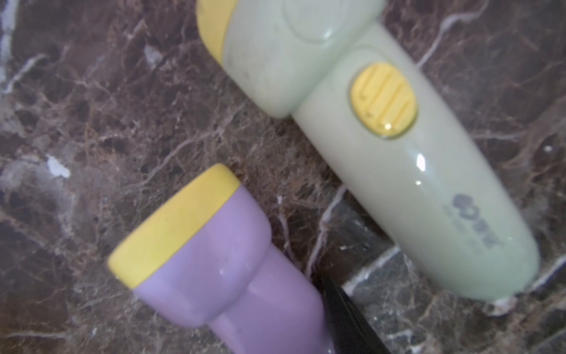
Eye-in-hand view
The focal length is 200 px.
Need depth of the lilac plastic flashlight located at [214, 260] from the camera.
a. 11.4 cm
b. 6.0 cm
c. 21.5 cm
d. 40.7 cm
b.
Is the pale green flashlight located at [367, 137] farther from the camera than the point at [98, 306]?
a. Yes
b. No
b.
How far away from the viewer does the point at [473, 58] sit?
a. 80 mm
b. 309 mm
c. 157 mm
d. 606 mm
a.
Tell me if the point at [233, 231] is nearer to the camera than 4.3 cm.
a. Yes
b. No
b.
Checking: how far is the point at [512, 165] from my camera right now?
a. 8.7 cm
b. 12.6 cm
a.
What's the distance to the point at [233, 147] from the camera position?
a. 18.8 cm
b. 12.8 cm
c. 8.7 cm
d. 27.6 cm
c.
